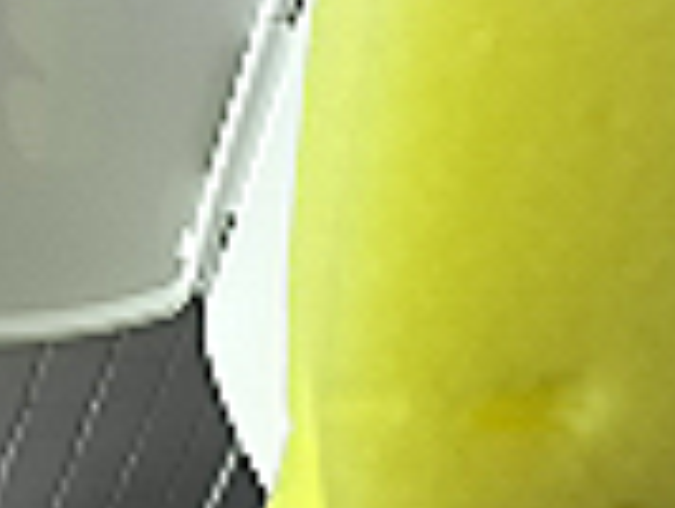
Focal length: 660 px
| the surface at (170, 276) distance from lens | 17.9 inches. |
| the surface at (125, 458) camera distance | 36.1 inches. |
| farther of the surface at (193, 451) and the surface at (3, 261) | The surface at (193, 451). |
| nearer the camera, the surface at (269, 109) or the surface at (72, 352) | The surface at (269, 109). |
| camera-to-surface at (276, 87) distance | 16.5 inches. |
